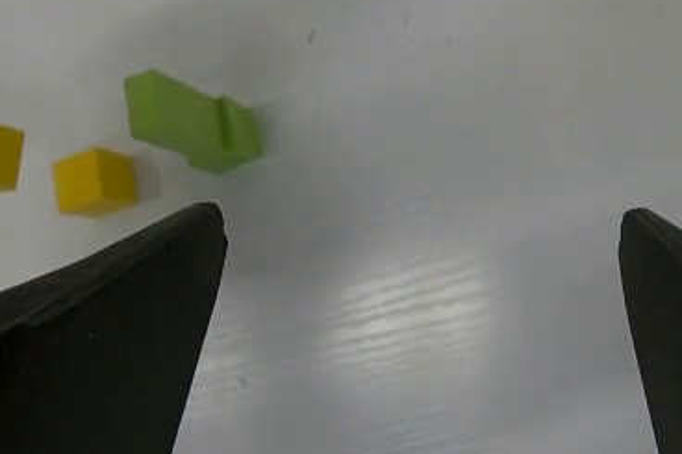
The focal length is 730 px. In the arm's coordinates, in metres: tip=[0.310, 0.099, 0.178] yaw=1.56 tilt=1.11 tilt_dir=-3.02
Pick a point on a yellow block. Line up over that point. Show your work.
Yellow block: at (93, 178)
Where the gripper would land: (534, 263)
Offset right in the picture ≈ -0.196 m
Offset up in the picture ≈ 0.037 m
Picture right, in the arm's axes = (cos(yaw), sin(yaw)) = (cos(1.56), sin(1.56)) = (0.011, 1.000)
Picture up, in the arm's axes = (-sin(yaw), cos(yaw)) = (-1.000, 0.011)
Move = offset right × picture right + offset up × picture up = -0.196 × (0.011, 1.000) + 0.037 × (-1.000, 0.011) = (-0.039, -0.196) m
Goal = tip + move = (0.310, 0.099) + (-0.039, -0.196) = (0.271, -0.097) m
Distance to move = √((-0.039)² + (-0.196)²) = 0.200 m
Lined up before the move (within 0.02 m)? 0.200 ≥ 0.02, so no
